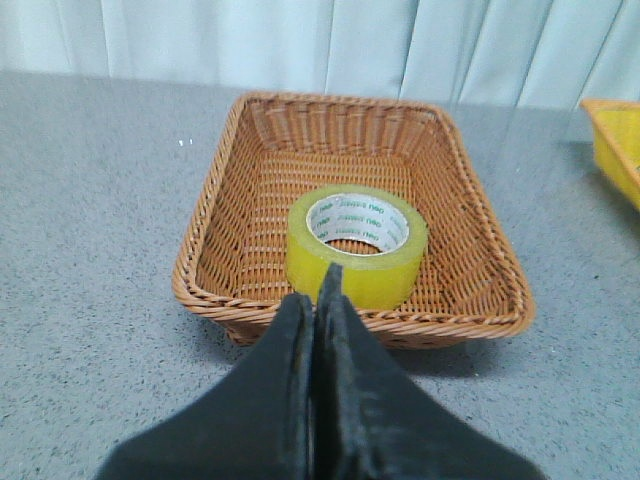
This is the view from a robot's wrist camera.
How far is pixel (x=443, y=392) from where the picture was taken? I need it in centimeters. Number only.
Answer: 34.3
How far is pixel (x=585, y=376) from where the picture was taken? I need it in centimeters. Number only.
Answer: 36.6
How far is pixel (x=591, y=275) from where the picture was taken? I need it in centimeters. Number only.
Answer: 46.0
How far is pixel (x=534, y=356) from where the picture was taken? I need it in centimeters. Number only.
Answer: 37.6
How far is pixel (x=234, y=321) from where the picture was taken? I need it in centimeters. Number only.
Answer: 30.1
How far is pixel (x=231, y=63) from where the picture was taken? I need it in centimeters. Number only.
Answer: 72.2
